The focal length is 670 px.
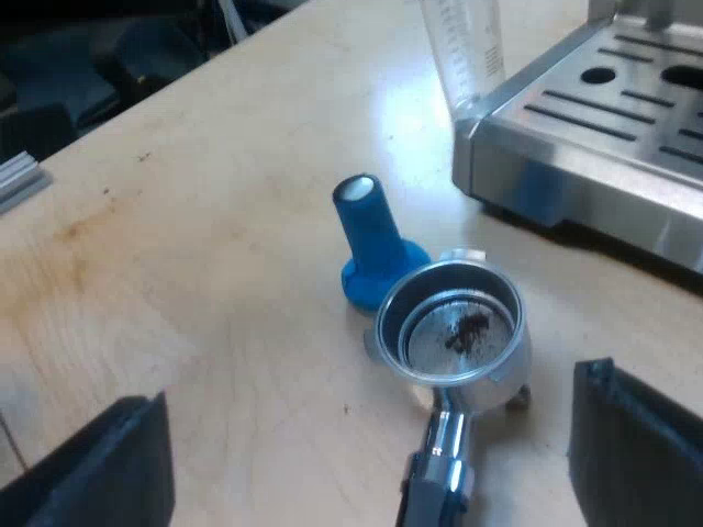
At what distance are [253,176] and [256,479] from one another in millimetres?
253

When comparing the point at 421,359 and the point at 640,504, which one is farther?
the point at 421,359

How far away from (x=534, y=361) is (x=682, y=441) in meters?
0.236

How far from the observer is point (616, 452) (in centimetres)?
9.4

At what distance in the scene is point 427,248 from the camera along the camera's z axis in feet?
1.269

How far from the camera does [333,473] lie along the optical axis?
11.76 inches

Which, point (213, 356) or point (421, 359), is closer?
point (421, 359)

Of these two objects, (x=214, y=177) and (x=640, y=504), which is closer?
(x=640, y=504)

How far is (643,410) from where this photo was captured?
0.291ft

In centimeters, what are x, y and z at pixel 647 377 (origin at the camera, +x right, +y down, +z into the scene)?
(12.3, 4.4, 29.0)

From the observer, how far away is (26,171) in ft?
1.860

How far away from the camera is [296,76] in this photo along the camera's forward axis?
0.596 m

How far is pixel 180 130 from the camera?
58.2 cm

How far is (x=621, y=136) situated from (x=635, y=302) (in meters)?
0.080

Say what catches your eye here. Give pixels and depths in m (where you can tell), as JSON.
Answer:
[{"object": "blue tamper", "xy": [374, 244], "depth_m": 0.322}, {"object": "measuring glass", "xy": [464, 49]}, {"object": "metal holder", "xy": [456, 329], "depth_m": 0.274}]

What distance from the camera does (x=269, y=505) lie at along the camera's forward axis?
297mm

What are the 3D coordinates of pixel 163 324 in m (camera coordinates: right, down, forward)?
(-0.119, 0.029, 0.403)

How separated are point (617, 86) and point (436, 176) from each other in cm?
12.3
